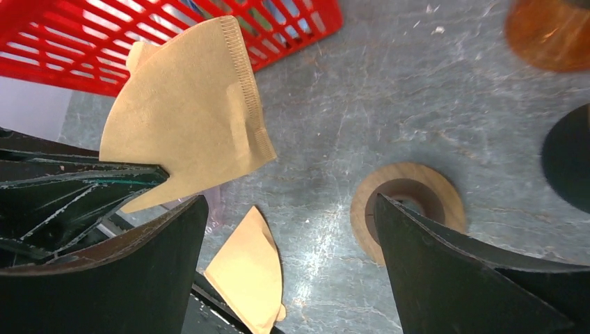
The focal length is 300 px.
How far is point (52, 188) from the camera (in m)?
0.157
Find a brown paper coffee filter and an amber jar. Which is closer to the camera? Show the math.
Brown paper coffee filter: pixel (185, 125), depth ≈ 16.7 cm
Amber jar: pixel (547, 24), depth ≈ 24.7 cm
Compare the depths: 16.7 < 24.7
Answer: brown paper coffee filter
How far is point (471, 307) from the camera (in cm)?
6.9
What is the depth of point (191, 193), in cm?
21.2
